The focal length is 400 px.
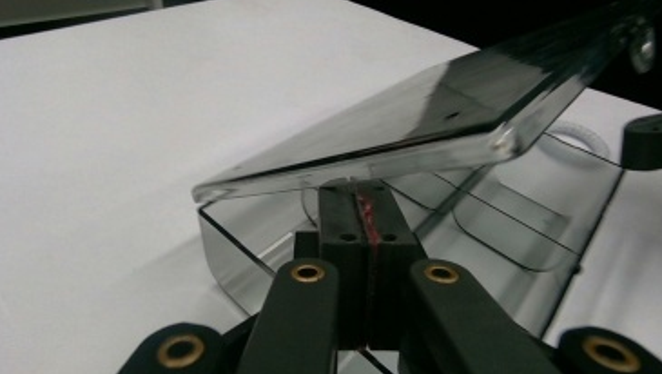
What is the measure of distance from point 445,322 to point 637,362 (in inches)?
1.02

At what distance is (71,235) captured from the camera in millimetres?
250

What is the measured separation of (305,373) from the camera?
0.051 metres

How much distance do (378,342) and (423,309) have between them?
0.071 ft

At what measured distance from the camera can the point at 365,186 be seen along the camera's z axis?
0.407 ft

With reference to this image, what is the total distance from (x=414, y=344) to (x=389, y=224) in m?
0.026

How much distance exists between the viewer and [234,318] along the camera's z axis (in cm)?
23.7

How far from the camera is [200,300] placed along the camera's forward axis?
9.36 inches

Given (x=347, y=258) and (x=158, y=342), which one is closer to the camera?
(x=158, y=342)

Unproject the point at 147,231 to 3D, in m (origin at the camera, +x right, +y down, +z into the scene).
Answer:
(-0.128, 0.031, 0.269)

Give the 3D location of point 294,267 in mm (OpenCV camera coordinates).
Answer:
(-7, 15, 75)

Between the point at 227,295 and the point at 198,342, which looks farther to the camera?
the point at 227,295

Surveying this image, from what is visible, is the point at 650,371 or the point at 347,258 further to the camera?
the point at 347,258

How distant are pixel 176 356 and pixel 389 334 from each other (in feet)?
0.149

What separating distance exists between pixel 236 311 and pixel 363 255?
184 millimetres

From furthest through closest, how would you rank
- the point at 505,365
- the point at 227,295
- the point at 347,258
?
the point at 227,295, the point at 347,258, the point at 505,365

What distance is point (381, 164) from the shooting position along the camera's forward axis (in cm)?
9.8

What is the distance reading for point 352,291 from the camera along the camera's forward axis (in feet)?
0.270

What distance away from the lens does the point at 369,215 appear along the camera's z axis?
0.095 metres

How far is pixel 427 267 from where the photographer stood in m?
0.076

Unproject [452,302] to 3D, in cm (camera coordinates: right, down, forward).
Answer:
(2.0, 1.9, 6.6)

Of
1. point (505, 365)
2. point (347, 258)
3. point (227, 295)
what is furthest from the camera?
point (227, 295)
